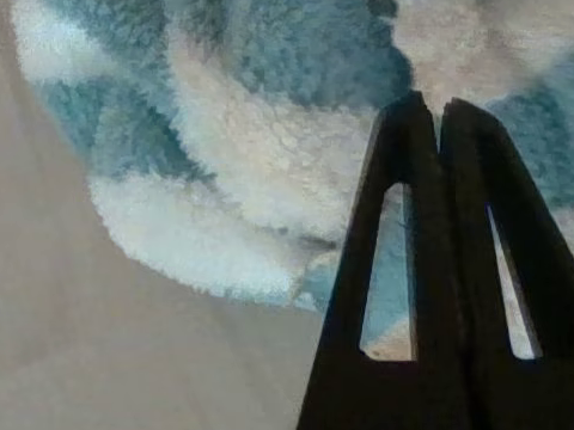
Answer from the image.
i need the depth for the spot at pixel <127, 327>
About 24.7 cm
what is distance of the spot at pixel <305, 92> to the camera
About 17.2 cm
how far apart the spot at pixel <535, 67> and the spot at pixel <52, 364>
About 16.9 cm
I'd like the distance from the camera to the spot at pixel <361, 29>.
About 17.0 cm
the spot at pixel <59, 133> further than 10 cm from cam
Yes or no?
Yes
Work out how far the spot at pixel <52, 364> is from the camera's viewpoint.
About 24.5 cm
